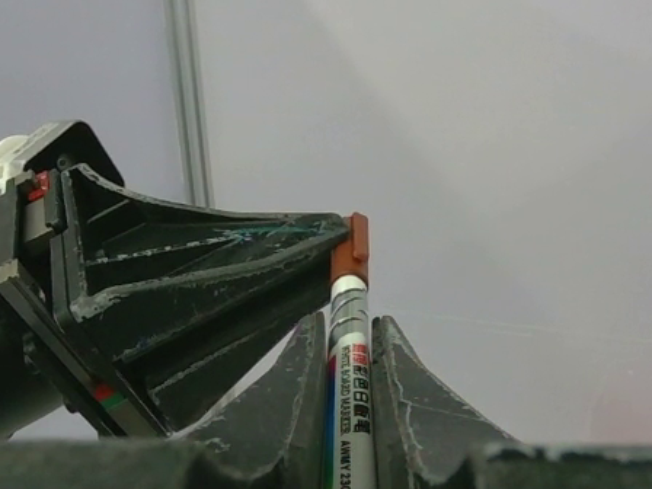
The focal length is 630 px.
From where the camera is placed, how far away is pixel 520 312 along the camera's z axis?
2.413 feet

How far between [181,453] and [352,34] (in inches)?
30.40

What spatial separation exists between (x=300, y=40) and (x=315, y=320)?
722 mm

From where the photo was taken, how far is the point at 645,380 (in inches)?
26.55

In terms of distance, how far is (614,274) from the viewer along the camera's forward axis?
669 millimetres

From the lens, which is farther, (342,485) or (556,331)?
(556,331)

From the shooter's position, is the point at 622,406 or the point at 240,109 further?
the point at 240,109

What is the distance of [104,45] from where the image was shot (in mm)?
820

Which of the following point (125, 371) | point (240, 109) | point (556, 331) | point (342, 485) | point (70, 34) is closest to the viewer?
point (342, 485)

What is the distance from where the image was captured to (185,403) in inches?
7.86

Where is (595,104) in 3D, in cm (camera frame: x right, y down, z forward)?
(28.1, -14.6, 63.9)

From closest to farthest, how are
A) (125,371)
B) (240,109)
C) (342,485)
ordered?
(342,485) → (125,371) → (240,109)

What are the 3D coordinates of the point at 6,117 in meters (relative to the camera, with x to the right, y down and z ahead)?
(-0.360, -0.144, 0.730)

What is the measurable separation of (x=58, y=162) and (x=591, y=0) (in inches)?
21.84

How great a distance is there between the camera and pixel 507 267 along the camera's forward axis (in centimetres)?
73.2

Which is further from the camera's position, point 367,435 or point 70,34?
point 70,34

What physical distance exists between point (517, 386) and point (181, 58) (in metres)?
0.615

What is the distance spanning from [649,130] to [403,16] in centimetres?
29.8

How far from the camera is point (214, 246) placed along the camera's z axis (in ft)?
0.669

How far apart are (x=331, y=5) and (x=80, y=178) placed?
1.966 feet

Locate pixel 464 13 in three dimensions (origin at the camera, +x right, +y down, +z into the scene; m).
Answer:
(0.154, -0.253, 0.687)

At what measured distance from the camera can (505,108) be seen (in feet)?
2.261

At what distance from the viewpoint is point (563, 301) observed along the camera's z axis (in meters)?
0.705
